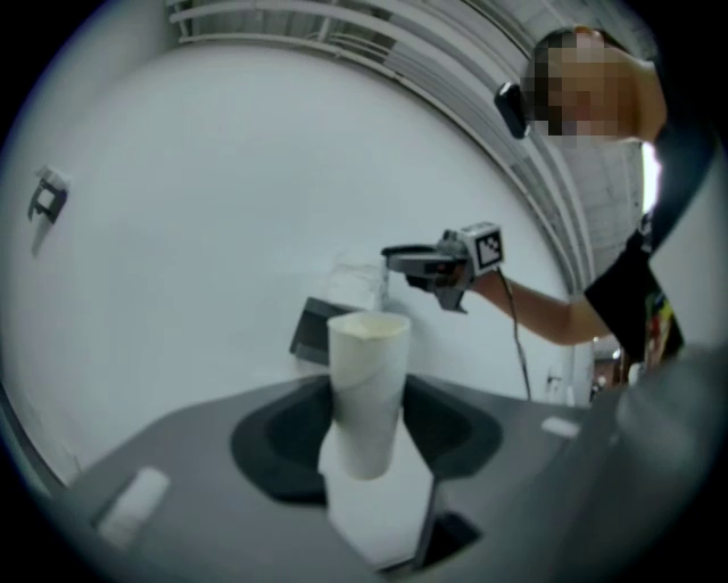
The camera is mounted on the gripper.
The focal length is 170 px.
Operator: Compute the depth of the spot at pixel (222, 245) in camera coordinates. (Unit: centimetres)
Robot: 27.4 centimetres
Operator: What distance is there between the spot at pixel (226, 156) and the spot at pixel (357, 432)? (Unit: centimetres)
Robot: 57.4 centimetres
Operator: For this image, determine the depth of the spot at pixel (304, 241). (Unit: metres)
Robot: 0.342 metres
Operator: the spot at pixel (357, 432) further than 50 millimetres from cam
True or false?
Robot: true
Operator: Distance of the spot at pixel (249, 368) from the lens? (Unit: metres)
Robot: 0.268 metres
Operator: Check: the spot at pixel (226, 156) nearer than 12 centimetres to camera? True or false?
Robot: false
